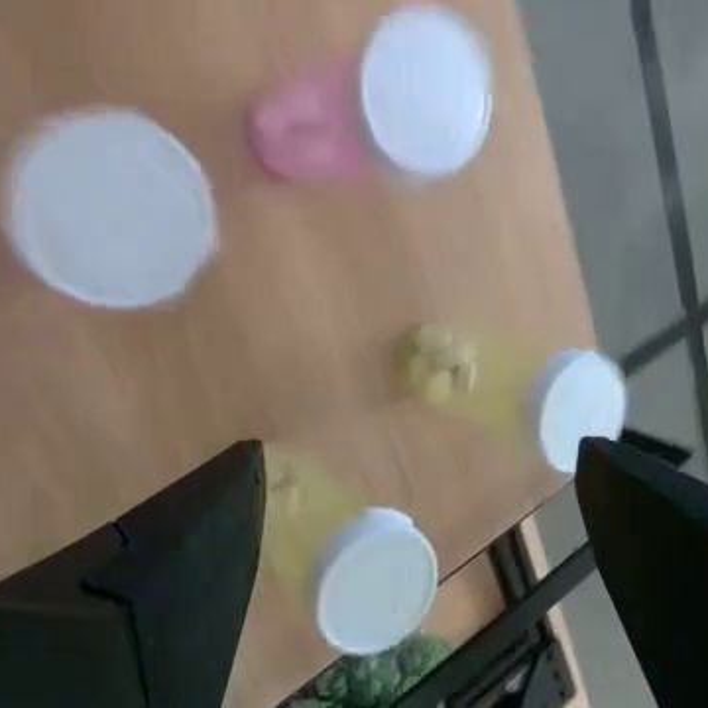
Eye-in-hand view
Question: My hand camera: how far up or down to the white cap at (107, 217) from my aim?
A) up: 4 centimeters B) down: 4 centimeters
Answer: A

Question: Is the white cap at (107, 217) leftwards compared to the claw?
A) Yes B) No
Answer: A

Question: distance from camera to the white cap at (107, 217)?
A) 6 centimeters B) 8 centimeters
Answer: B

